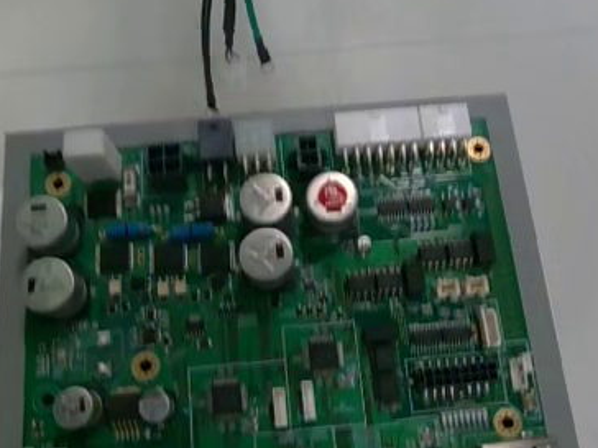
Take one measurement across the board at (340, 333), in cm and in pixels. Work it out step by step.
Real size ≈ 17.2 cm
Edge pixels: (25, 360), (524, 318)
Size in the image = √((524 - 25)² + (360 - 318)²) = 501 px
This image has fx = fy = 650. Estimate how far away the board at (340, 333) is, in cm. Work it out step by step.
Depth = focal length × real size / size in the image = 650 × 17.2 / 501 = 22.3 cm
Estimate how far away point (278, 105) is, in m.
0.401
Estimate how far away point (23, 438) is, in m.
0.209
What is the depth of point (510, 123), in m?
0.245
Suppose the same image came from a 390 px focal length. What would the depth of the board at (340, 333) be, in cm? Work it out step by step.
Depth = focal length × real size / size in the image = 390 × 17.2 / 501 = 13.4 cm
